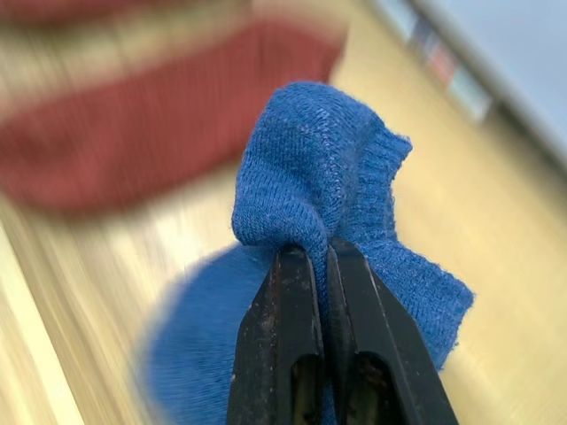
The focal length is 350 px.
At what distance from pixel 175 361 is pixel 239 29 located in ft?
0.638

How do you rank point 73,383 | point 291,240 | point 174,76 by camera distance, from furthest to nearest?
point 174,76
point 73,383
point 291,240

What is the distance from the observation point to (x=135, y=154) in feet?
0.569

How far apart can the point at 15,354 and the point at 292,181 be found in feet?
0.455

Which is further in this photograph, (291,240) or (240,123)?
(240,123)

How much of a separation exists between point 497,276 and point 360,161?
0.119m

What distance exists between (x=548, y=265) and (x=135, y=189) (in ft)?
0.723

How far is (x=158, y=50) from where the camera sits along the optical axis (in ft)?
0.668

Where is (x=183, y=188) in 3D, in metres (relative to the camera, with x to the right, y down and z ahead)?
(-0.050, -0.011, 0.175)

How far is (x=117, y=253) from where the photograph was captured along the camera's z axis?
0.532ft

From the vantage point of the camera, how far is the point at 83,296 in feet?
0.503

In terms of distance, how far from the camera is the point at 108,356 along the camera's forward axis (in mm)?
146

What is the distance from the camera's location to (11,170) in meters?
0.166

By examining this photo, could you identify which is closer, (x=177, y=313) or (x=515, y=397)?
(x=177, y=313)

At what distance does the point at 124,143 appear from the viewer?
17.5 cm

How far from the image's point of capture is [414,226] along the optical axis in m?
0.184

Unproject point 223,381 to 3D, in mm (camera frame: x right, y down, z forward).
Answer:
(-16, 45, 90)

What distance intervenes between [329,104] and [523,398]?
0.166m

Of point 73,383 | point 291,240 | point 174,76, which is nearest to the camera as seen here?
point 291,240

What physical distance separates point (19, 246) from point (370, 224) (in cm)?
15.7

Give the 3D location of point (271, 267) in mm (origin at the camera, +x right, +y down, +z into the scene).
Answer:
(-3, 14, 85)

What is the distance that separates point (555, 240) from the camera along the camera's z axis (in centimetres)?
19.0
